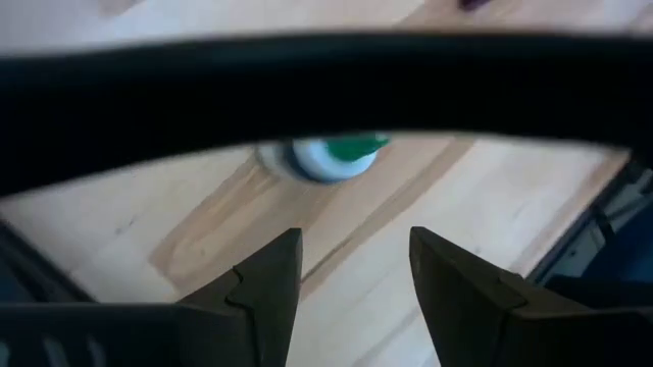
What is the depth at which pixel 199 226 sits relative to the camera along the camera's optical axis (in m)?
0.193

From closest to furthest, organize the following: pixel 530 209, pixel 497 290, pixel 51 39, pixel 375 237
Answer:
pixel 497 290 → pixel 51 39 → pixel 375 237 → pixel 530 209

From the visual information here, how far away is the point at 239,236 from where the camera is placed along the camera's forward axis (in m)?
0.201

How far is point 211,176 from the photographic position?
7.58 inches

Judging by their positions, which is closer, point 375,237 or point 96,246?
point 96,246

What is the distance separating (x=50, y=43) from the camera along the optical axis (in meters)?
0.161

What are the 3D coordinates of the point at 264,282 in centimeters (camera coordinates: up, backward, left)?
(-2.0, -6.8, 1.3)

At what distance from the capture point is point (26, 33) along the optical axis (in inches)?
6.20

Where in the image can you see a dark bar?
(327, 92)

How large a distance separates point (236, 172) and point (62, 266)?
0.334ft

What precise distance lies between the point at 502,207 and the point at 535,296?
0.232 metres

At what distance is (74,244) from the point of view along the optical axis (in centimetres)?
17.3

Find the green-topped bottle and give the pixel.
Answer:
(325,159)

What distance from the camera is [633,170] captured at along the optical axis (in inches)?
12.47

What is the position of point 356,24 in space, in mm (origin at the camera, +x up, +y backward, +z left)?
(105, -212, -18)

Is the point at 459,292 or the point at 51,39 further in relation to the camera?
the point at 51,39

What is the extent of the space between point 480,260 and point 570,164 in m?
0.280

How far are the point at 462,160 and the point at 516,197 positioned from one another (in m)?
0.065

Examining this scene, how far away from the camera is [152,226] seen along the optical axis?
0.606ft
